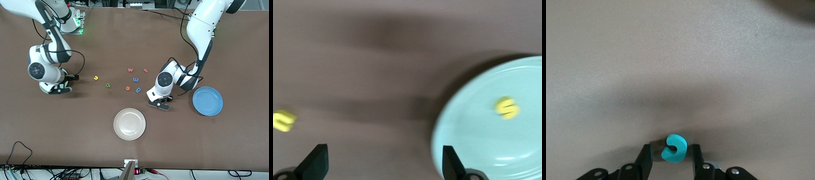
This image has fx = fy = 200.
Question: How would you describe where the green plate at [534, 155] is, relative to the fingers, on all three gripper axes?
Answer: 185 mm to the right, 47 mm down, 77 mm forward.

